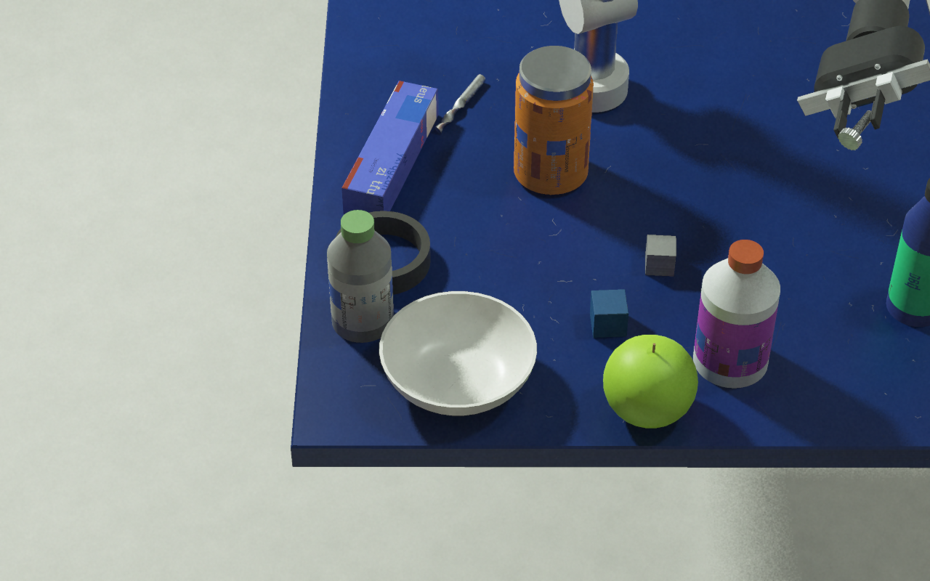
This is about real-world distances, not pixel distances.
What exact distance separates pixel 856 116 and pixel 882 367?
0.356 meters

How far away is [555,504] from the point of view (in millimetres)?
2825

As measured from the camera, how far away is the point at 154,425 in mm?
2929

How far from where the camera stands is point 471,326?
180.8 centimetres

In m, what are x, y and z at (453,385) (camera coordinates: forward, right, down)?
(1.772, -0.011, 0.087)

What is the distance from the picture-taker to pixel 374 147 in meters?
1.950

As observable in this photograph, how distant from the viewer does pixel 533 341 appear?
1757 millimetres

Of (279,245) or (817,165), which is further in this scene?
(279,245)

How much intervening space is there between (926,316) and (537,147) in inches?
16.03

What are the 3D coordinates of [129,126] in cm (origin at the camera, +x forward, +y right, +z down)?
(340.8, -59.0, -29.0)

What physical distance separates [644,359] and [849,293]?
27.3cm

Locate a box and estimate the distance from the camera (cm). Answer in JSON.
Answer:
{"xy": [391, 149], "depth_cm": 194.8}

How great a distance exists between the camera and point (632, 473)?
2865mm

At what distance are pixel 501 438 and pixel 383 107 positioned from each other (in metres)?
0.469

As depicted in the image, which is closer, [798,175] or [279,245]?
[798,175]

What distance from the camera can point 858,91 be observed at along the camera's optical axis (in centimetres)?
161.8

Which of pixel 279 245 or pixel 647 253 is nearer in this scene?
pixel 647 253

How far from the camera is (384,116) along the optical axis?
1.983 meters
